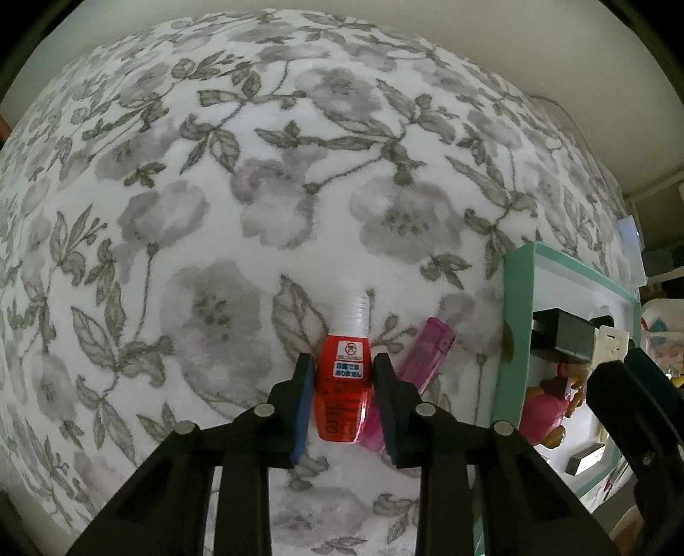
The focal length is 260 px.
Q1. Estimate how far from the lens the floral cloth seen at column 257, row 193 is. Tell me briefly.
A1. 14.1 cm from the camera.

Q2. Estimate how far from the lens the little red bottle seen at column 342, row 400 is. Tell me briefly.
A2. 11.3 cm from the camera.

Q3. Estimate how far from the lens the spot at pixel column 423, row 447 is. Tell me briefly.
A3. 6.7 cm from the camera.

Q4. Estimate how far from the lens the spot at pixel column 389, row 73 is. Tell me briefly.
A4. 17.7 cm from the camera.

